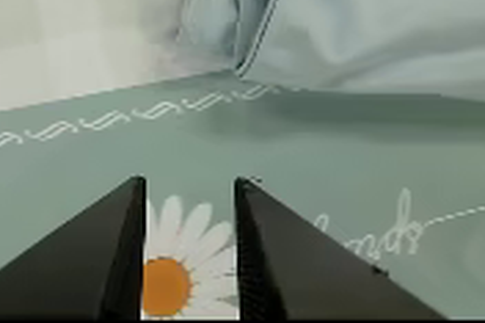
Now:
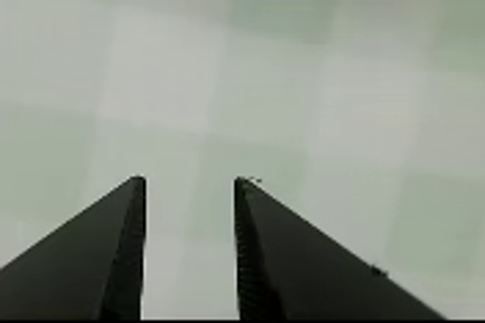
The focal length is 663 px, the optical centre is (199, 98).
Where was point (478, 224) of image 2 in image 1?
[37, 5]
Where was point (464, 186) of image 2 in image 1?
out of view
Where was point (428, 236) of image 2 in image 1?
[7, 22]
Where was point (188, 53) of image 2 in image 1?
out of view
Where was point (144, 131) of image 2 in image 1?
out of view
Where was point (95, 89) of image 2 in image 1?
out of view
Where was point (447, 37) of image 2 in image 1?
out of view
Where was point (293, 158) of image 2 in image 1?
out of view
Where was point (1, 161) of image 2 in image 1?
out of view
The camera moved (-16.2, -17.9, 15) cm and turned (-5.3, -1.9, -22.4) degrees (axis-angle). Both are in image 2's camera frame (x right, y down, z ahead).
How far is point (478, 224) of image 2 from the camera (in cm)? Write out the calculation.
Match in image 1: (37, 5)
Lens distortion: small
Without the rotation = (37, 5) rotated by (5.3, 1.9, 22.4) degrees = (117, -108)
Shift in x = 117 - 478 = -361 px
Pixels from centre = 117 - 199 = -82 px
Depth = (focal length * move right - pixels from centre * move ahead) / shift = (663 * (-16.2) - (-82) * 15) / (-361) = (-10740.6 - (-1230)) / (-361) = -9510.6 / (-361) = 26.3 cm
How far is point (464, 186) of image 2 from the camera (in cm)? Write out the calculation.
Match in image 1: out of view, so can't triangulate
Depth by eye: about 26.0 cm
